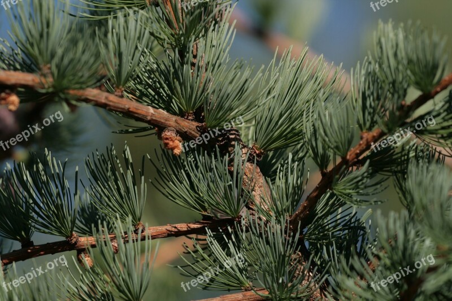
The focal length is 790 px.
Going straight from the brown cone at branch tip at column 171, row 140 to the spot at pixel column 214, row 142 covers 3.1 cm.
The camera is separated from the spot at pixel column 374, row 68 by 30.3 cm.
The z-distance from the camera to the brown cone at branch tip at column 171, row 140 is 32.5 cm.
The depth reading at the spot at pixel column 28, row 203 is 34.5 cm.
